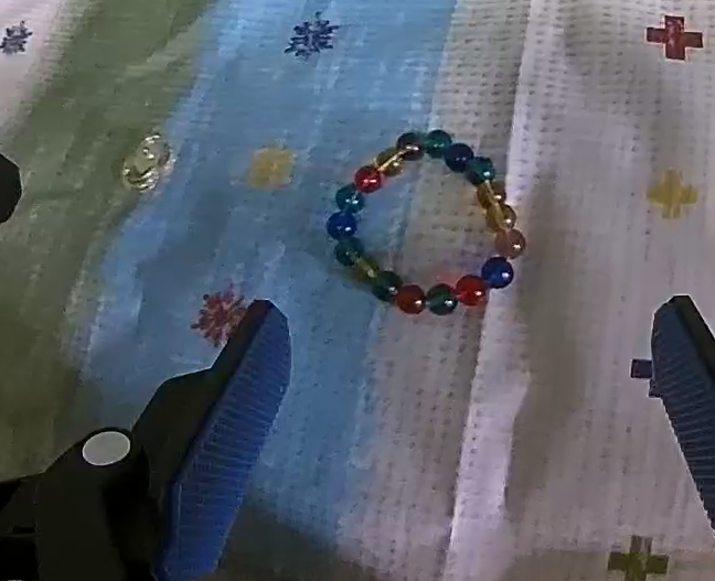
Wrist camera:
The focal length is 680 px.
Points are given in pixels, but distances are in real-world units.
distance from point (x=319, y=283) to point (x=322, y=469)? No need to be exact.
61 mm
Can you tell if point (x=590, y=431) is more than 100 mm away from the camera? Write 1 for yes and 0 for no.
1
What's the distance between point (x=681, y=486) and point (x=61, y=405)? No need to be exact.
211 mm
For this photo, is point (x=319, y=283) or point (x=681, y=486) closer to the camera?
Point (x=681, y=486)
